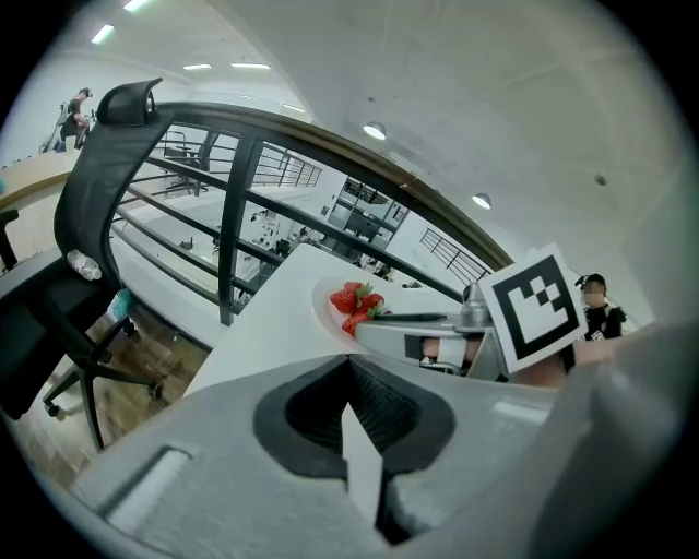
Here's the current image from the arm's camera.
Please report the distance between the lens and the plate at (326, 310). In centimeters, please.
20.8
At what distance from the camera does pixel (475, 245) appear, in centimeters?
44.1
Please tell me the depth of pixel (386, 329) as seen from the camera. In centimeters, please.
14.3
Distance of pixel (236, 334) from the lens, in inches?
5.4
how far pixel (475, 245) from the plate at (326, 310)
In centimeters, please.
51.0
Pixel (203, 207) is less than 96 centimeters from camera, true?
Nope
